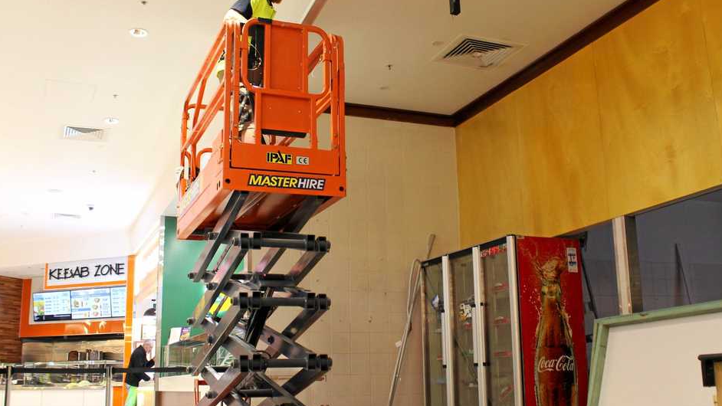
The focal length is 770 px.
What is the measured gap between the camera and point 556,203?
24.1 ft

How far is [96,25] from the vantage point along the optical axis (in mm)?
7636

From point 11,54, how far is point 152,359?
19.4ft

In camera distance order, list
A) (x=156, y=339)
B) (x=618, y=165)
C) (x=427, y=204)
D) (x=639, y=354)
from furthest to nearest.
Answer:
1. (x=156, y=339)
2. (x=427, y=204)
3. (x=618, y=165)
4. (x=639, y=354)

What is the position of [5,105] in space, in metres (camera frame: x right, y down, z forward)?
(-4.41, -1.22, 9.72)

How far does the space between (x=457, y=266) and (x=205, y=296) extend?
2.99m

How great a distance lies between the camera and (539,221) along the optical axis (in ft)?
24.9

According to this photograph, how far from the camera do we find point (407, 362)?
847 centimetres

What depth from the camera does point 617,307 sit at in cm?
760

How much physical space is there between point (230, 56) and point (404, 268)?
4.32 metres

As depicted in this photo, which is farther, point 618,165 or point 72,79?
point 72,79

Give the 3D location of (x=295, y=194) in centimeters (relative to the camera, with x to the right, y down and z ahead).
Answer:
(-42, -5, 499)

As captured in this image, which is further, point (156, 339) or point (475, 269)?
point (156, 339)

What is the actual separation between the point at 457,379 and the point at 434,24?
3.49m

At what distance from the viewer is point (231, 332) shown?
5.60 metres

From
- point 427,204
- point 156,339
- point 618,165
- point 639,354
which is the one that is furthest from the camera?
point 156,339

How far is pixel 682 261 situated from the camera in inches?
271

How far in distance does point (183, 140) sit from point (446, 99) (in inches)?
134

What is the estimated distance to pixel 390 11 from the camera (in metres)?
6.71

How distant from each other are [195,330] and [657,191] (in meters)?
7.28

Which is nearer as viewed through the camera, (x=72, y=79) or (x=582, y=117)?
(x=582, y=117)

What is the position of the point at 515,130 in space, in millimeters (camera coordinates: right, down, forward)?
(1633, -765, 8077)

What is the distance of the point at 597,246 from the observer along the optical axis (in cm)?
758
